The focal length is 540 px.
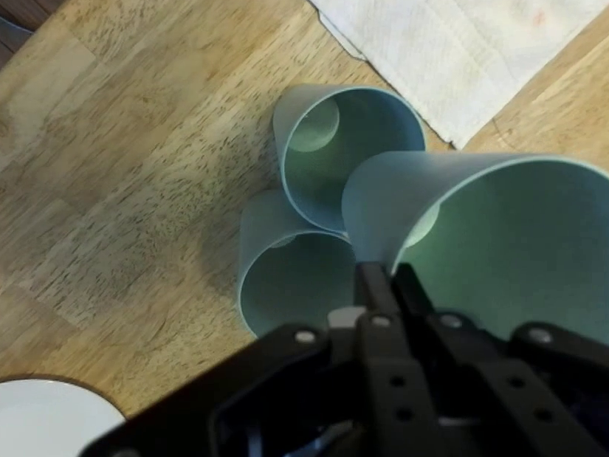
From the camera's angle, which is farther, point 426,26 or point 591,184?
point 426,26

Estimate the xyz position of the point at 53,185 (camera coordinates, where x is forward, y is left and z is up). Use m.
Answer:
(0.409, 0.192, 0.033)

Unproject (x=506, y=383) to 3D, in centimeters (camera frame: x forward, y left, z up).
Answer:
(9.8, -3.6, -2.8)

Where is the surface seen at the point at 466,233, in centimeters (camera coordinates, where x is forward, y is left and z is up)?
(26.4, -7.8, -0.3)

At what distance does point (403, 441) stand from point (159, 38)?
368mm

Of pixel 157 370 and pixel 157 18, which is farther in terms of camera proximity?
pixel 157 370

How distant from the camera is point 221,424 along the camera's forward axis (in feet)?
0.308

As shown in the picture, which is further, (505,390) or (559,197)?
(559,197)

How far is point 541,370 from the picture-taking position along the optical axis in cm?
11.7

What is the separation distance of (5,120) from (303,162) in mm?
217

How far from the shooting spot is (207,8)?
1.264 ft

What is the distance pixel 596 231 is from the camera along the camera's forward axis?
192mm

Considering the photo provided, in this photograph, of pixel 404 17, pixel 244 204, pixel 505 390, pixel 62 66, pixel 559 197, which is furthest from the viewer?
pixel 244 204

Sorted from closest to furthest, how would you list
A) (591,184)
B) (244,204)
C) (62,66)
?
(591,184) < (62,66) < (244,204)

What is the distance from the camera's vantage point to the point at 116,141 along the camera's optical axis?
0.407 meters

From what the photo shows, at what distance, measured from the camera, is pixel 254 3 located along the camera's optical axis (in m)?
0.391

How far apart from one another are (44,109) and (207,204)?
0.139 meters

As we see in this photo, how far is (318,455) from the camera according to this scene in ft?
0.297

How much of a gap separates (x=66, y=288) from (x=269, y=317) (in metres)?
0.205

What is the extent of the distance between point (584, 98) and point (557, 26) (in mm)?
73

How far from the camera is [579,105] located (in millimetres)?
484

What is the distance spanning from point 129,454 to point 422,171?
144 millimetres

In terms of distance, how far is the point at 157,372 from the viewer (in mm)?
496
